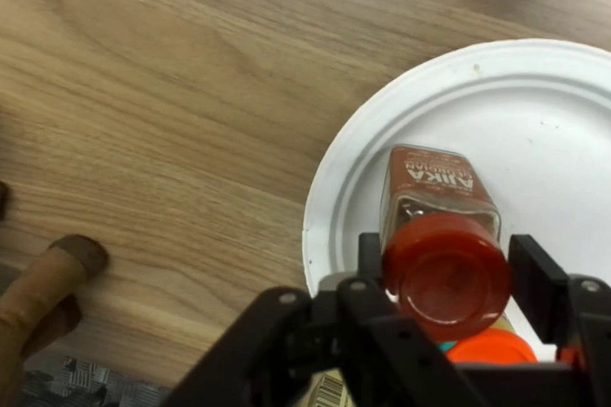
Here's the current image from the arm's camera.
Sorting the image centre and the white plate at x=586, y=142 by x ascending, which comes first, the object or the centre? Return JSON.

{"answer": "the centre"}

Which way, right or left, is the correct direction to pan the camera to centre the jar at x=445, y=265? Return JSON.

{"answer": "right"}

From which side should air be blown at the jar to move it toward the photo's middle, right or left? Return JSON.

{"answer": "right"}

